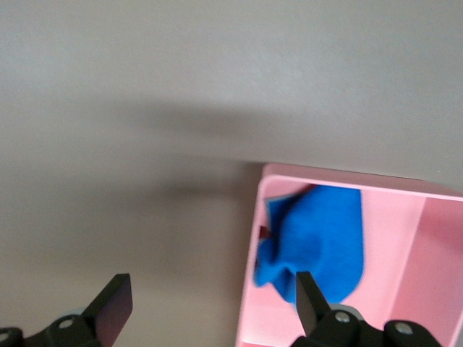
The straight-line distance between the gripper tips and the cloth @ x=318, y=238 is 23.6cm.
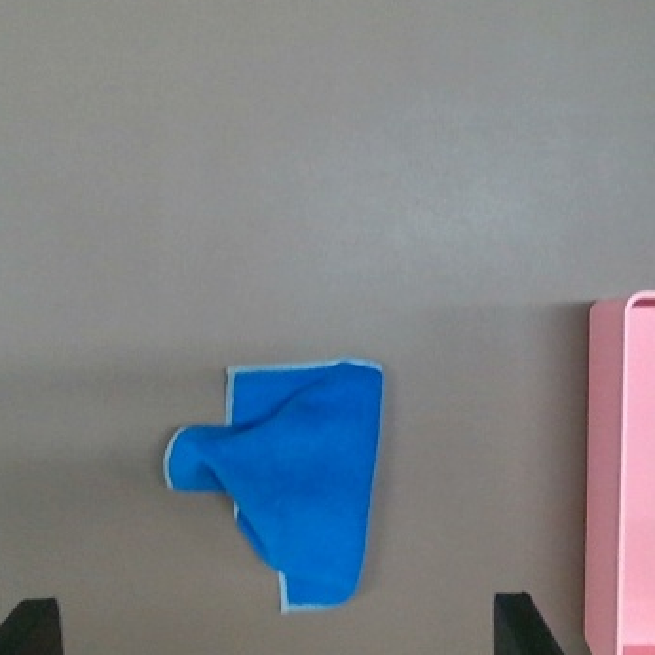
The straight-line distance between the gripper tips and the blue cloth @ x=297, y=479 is 43.0cm.
